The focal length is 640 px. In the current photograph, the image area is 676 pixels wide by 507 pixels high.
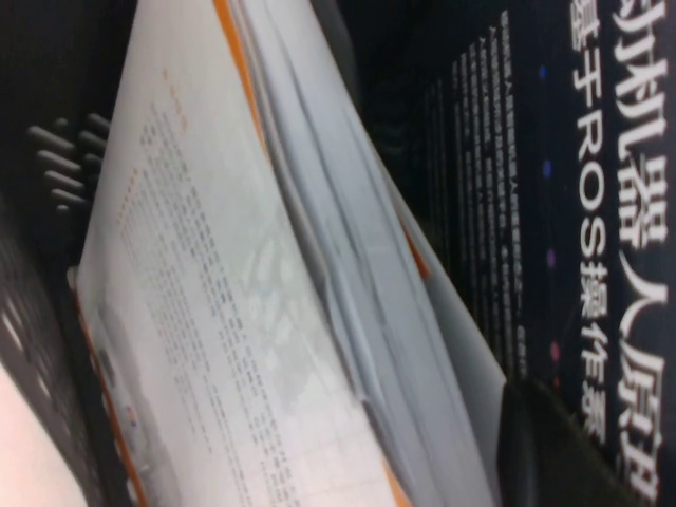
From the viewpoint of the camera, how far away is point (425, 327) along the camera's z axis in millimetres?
121

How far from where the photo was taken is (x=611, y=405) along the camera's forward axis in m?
0.093

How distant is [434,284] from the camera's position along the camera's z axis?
5.14 inches

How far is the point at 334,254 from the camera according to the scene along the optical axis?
0.402 ft

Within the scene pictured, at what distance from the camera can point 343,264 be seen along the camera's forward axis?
122 millimetres

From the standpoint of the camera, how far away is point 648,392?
0.084 meters

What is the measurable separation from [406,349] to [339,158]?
39 mm

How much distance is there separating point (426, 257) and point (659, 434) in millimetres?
59

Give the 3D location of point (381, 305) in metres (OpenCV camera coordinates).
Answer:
(0.009, 0.008, 0.122)

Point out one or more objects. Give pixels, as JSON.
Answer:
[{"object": "navy cover", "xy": [592, 212]}]

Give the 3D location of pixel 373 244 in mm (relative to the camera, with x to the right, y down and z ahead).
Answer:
(8, -3, 123)

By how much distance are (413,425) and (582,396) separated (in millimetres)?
31

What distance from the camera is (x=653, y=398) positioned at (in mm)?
83

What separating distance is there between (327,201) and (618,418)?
0.063 metres

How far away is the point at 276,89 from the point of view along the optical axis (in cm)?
12.7
